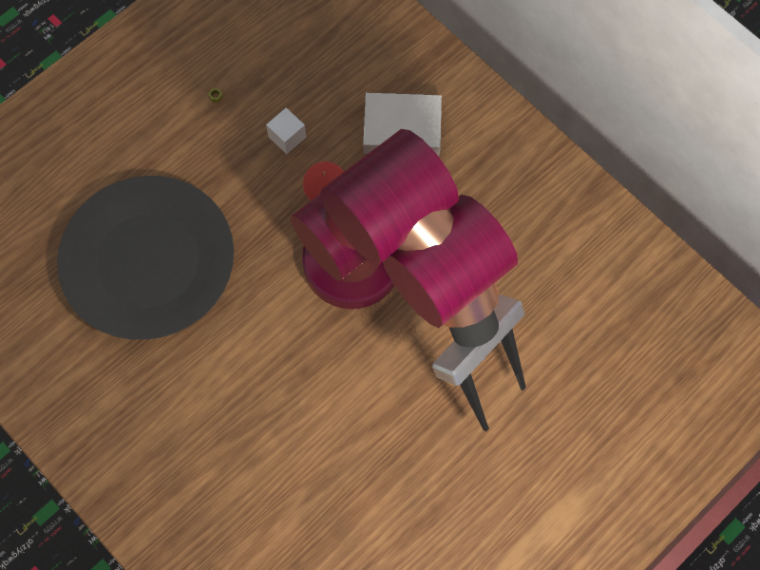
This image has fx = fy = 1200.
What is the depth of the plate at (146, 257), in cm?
175.5
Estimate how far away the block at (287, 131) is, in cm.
175.1
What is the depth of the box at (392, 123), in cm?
181.6
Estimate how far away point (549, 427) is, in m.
1.69
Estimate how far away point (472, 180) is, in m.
1.82
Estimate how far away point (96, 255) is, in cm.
177.1
